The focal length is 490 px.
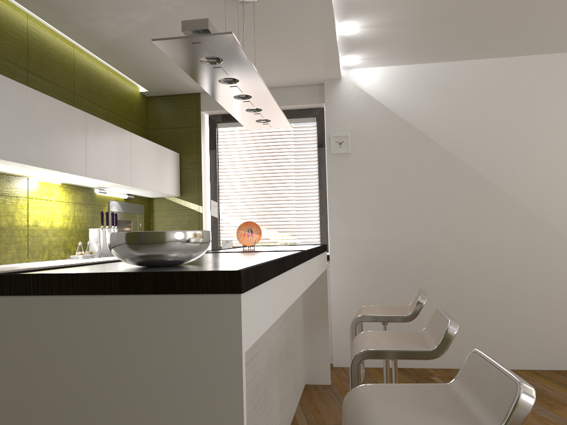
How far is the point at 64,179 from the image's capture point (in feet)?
10.8

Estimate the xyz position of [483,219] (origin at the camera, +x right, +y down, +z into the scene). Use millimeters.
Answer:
(1769, 61, 4353)

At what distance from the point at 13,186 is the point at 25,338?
2119mm

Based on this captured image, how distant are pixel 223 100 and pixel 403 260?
2.44 m

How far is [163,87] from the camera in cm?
470

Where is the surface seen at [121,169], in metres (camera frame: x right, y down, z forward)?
(-1.22, -0.32, 3.70)

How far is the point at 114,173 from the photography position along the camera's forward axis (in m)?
3.59

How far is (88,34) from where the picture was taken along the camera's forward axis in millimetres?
3460

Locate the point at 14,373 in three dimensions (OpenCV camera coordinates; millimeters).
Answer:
(-668, 400, 1218)

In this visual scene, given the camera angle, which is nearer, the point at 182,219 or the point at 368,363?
the point at 368,363

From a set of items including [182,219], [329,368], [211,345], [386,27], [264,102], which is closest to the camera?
[211,345]

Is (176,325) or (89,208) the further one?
(89,208)

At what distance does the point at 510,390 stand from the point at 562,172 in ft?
12.1

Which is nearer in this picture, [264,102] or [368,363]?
[264,102]

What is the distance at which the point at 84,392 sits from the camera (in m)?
1.19

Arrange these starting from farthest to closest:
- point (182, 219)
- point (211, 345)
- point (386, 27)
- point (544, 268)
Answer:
point (182, 219) → point (544, 268) → point (386, 27) → point (211, 345)

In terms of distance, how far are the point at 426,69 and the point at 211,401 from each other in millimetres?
4053

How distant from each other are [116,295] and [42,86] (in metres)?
2.69

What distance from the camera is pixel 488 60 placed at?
4.40 meters

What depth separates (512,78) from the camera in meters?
4.37

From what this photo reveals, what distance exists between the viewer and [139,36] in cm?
351

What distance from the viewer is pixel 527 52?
4287 mm

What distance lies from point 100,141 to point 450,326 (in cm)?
260
